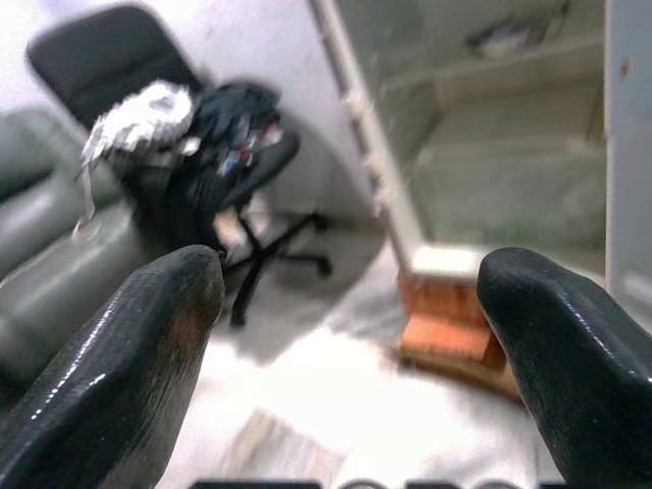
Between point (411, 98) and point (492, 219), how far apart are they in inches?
12.67

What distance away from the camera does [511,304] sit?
0.083 metres

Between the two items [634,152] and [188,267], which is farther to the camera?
[634,152]

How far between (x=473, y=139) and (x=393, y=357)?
22.70 inches

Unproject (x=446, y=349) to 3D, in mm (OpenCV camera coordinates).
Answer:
(280, 245, 964)

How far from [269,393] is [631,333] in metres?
1.163

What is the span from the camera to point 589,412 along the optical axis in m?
0.065

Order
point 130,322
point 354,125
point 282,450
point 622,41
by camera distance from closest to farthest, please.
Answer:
point 130,322 → point 622,41 → point 354,125 → point 282,450

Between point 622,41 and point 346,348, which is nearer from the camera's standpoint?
point 622,41

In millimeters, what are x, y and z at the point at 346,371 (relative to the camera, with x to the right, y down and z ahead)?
(53, 335, 1101)

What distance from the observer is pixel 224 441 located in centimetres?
106.6

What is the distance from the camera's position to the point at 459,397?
3.053ft

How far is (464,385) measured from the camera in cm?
95.0

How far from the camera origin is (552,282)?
0.074 metres

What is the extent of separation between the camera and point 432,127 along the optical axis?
957mm

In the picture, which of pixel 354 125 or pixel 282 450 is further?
pixel 282 450

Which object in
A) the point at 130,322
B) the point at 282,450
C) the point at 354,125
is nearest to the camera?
the point at 130,322

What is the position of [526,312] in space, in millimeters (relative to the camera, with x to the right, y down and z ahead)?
(38, 13, 79)

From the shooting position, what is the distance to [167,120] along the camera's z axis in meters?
1.229

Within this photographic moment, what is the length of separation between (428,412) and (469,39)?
78.0 cm

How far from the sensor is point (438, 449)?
862 mm

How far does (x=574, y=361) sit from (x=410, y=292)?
0.990 metres
